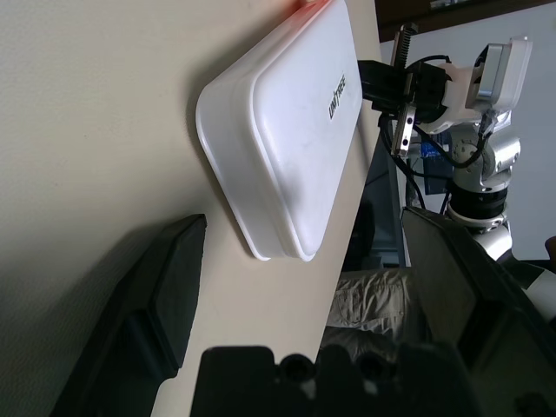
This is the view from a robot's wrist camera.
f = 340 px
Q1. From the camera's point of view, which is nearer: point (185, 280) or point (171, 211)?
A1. point (185, 280)

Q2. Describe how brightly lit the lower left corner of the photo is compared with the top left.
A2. The lower left corner is darker and more shadowed than the top left.

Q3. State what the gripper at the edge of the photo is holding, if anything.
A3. Nothing; its jaws are open.

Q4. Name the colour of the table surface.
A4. The table surface is beige.

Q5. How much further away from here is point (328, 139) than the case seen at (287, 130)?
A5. approx. 5.2 cm

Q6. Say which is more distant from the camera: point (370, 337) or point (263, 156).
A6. point (370, 337)

